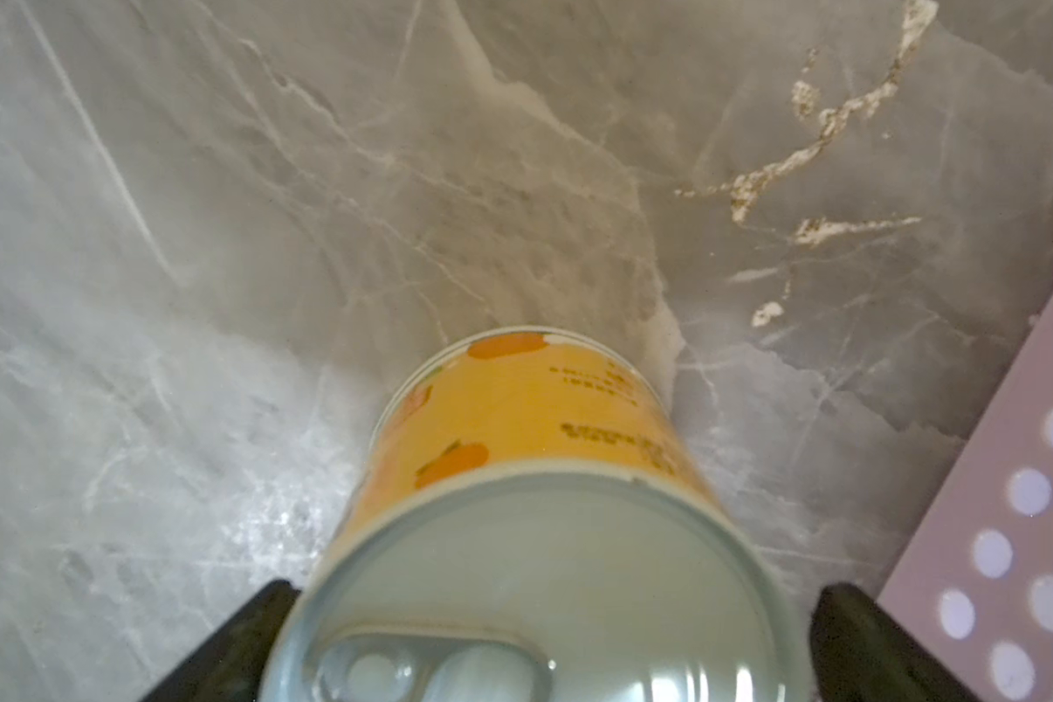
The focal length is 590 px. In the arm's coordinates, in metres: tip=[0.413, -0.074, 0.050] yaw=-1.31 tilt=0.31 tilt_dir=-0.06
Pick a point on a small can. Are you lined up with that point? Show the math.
Small can: pixel (540, 655)
Spot straight below the gripper: (552, 615)
Error right in the picture ≈ -0.003 m
Error up in the picture ≈ 0.006 m, ignoring height (the point only appears below the landing spot because of the viewpoint)
Picture right, in the arm's axes = (cos(yaw), sin(yaw)) = (cos(-1.31), sin(-1.31)) = (0.258, -0.966)
Picture up, in the arm's axes = (-sin(yaw), cos(yaw)) = (0.966, 0.258)
Move = error right × picture right + error up × picture up = -0.003 × (0.258, -0.966) + 0.006 × (0.966, 0.258) = (0.005, 0.004) m
Goal = tip + move = (0.413, -0.074) + (0.005, 0.004) = (0.418, -0.070) m
Distance to move = √(0.005² + 0.004²) = 0.006 m
Lined up (within 0.02 m)? 0.006 < 0.02, so yes
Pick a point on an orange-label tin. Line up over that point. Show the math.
Orange-label tin: pixel (498, 425)
Spot straight below the gripper: (552, 615)
Error right in the picture ≈ -0.008 m
Error up in the picture ≈ 0.033 m
Picture right, in the arm's axes = (cos(yaw), sin(yaw)) = (cos(-1.31), sin(-1.31)) = (0.258, -0.966)
Picture up, in the arm's axes = (-sin(yaw), cos(yaw)) = (0.966, 0.258)
Move = error right × picture right + error up × picture up = -0.008 × (0.258, -0.966) + 0.033 × (0.966, 0.258) = (0.030, 0.016) m
Goal = tip + move = (0.413, -0.074) + (0.030, 0.016) = (0.443, -0.058) m
Distance to move = √(0.030² + 0.016²) = 0.034 m
Lined up before the move (within 0.02 m)? 0.034 ≥ 0.02, so no
